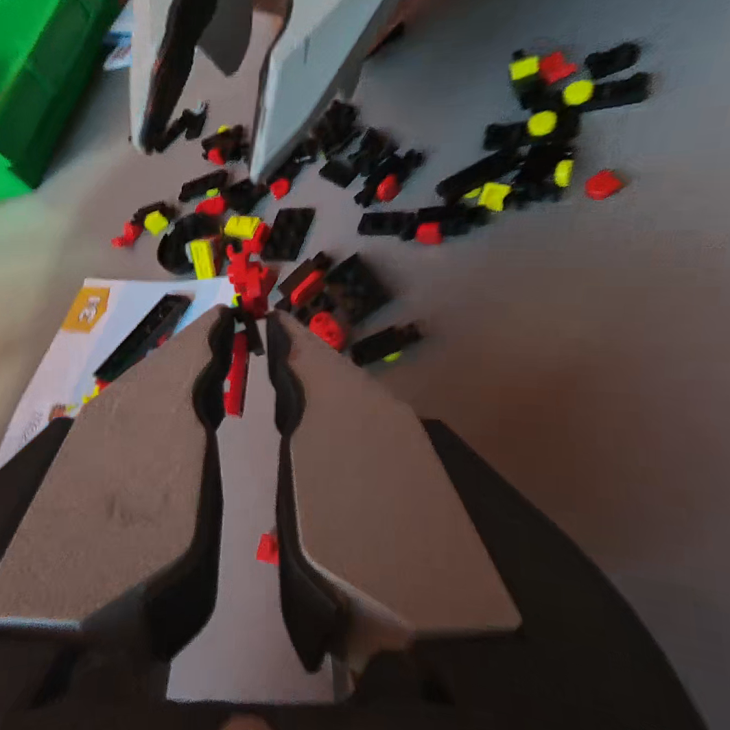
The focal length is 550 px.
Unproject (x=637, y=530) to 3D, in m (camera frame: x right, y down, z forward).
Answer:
(0.059, 0.038, 0.141)

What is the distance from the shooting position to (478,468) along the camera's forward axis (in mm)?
91

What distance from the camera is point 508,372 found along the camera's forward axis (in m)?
0.169

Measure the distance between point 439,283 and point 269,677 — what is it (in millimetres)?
130

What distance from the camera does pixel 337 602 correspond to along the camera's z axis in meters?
0.069

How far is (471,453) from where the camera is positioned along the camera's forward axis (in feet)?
0.306

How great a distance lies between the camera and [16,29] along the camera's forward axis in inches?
16.92

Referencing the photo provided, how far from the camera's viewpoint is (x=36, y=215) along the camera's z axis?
1.039 ft

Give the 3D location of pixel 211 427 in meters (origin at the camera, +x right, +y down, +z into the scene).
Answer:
(-0.030, 0.012, 0.104)

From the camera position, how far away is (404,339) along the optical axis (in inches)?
7.02

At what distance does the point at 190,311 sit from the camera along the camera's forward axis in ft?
0.730

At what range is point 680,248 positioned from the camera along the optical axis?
0.558 ft

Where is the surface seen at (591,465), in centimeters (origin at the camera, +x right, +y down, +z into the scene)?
(5.3, 2.5, 15.1)
